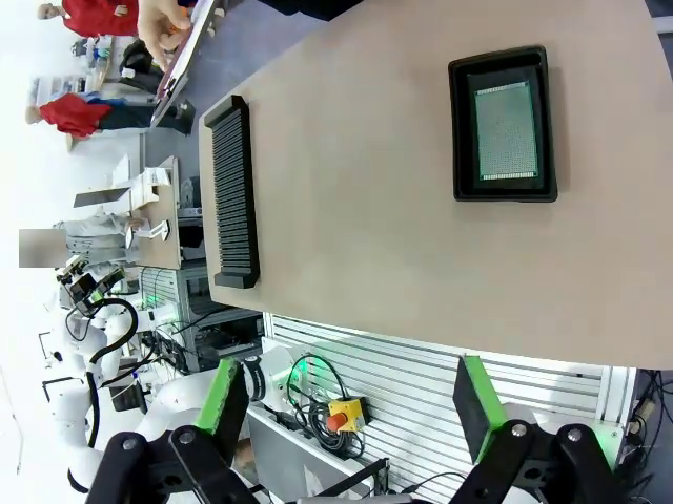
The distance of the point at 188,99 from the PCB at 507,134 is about 382.9 cm.
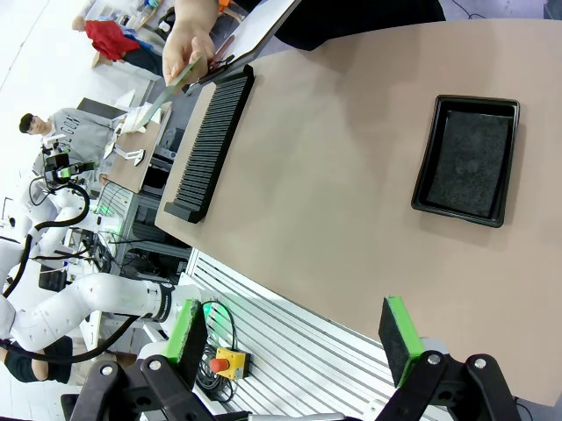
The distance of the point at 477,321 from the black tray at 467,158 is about 23.0 cm.
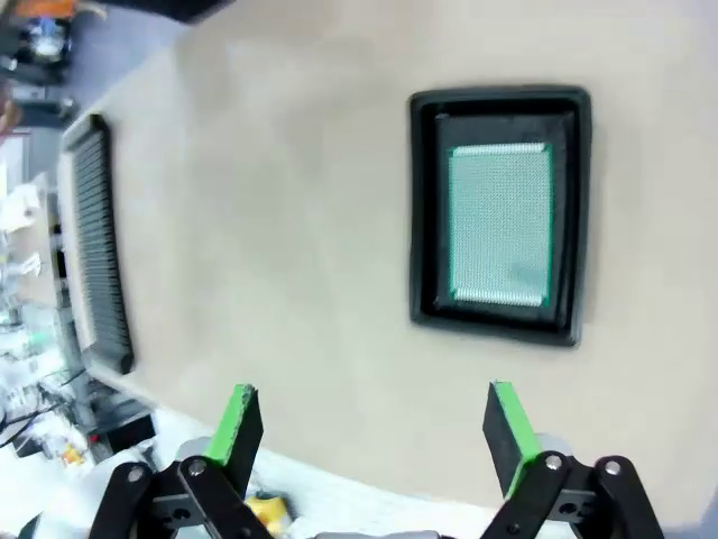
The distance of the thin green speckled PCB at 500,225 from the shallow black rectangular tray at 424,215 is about 6.0 cm.
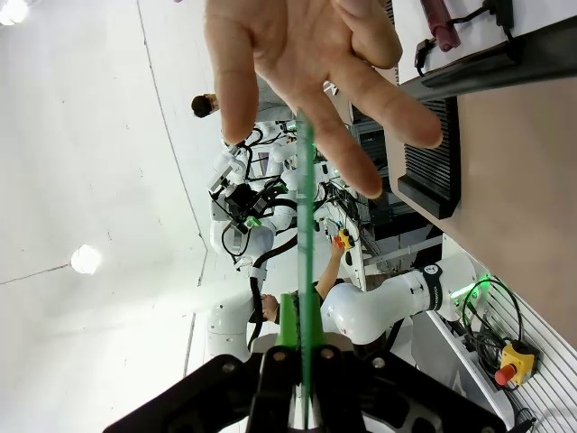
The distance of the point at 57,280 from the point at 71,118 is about 273.6 cm.
